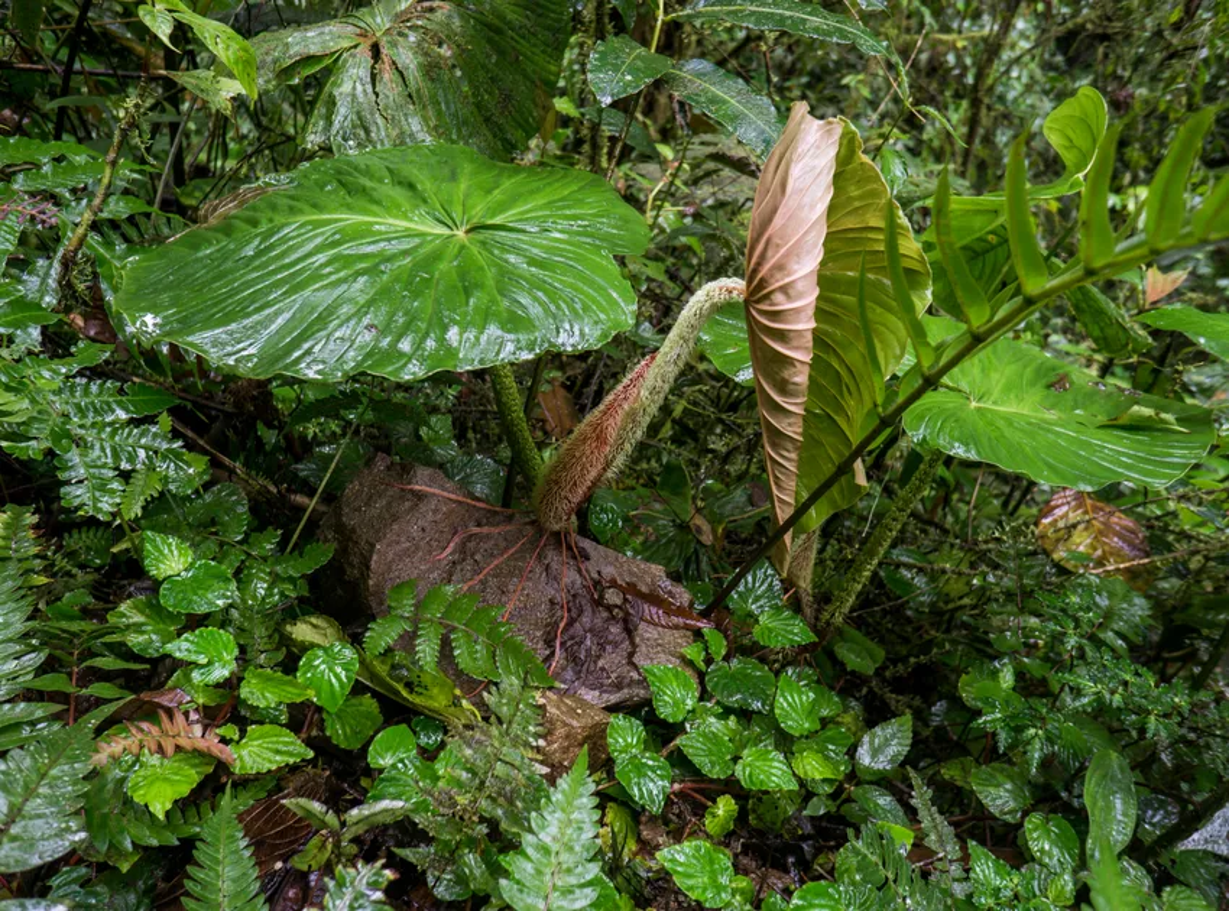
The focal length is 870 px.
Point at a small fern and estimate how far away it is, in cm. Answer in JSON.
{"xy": [461, 631], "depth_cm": 76.1}
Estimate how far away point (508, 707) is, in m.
0.663
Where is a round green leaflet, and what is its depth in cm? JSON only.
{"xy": [396, 268], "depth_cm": 73.3}
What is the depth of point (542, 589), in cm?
87.9
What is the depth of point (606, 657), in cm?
85.9
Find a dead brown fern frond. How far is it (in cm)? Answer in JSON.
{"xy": [162, 739], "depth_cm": 64.4}
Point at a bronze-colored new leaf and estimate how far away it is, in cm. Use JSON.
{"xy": [785, 289], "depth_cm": 68.9}
